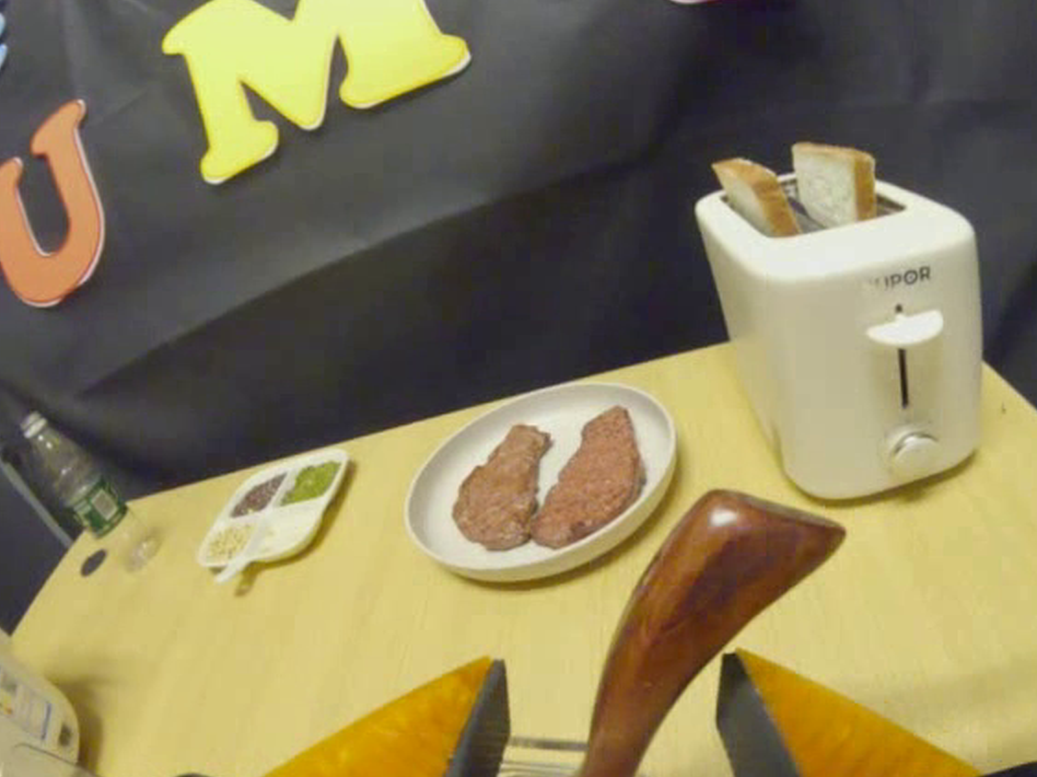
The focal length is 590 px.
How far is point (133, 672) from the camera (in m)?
0.36
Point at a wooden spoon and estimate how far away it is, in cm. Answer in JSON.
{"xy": [691, 591], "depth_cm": 10.4}
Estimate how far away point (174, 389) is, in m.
0.68
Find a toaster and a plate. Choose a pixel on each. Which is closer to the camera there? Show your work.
Toaster: pixel (848, 297), depth ≈ 23.9 cm
Plate: pixel (560, 407), depth ≈ 49.1 cm
Compare the depths: 23.9 < 49.1
Closer to the camera: toaster
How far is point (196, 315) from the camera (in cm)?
62.3
